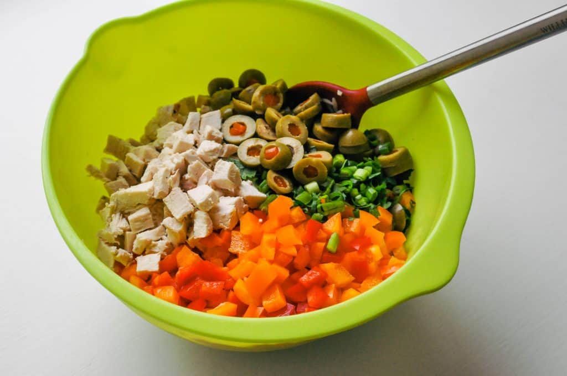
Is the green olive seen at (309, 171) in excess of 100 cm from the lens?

No

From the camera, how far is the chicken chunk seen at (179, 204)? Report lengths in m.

Estimated at 0.417 m.

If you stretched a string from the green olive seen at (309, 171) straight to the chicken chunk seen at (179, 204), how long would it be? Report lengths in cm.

About 7.6 cm, straight-line.

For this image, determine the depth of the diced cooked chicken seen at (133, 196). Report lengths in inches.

Around 16.5 in.

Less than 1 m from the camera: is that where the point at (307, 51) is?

Yes

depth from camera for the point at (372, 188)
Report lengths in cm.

It's roughly 43.5 cm from the lens.

